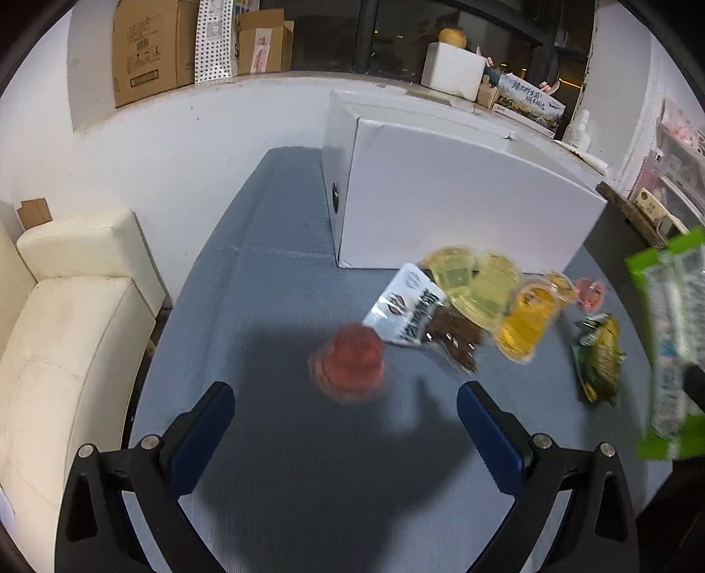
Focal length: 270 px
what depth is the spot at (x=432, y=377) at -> 16.7 cm
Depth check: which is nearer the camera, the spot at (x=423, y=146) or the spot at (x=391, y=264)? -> the spot at (x=423, y=146)
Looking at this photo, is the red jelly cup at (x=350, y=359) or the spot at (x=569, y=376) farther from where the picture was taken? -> the spot at (x=569, y=376)
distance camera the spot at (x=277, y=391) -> 15.0 cm
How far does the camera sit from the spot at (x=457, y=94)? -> 61.7 cm
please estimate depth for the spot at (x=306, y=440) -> 13.4 cm
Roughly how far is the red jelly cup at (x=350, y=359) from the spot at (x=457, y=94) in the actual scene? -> 91.6 cm
